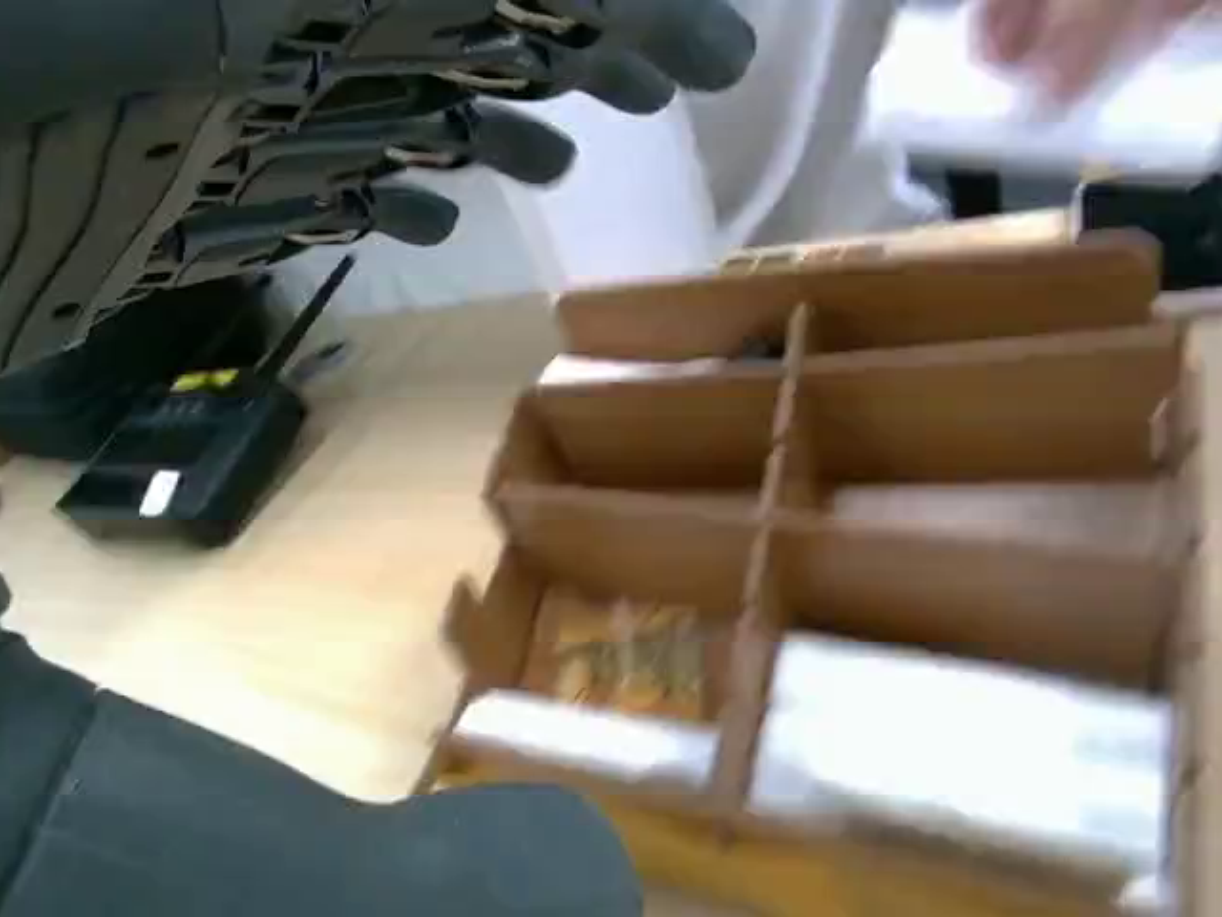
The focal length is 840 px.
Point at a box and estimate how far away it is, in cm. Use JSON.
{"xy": [900, 478], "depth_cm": 27.5}
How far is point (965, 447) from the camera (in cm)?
25.9
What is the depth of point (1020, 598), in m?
0.22
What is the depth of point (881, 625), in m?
0.26
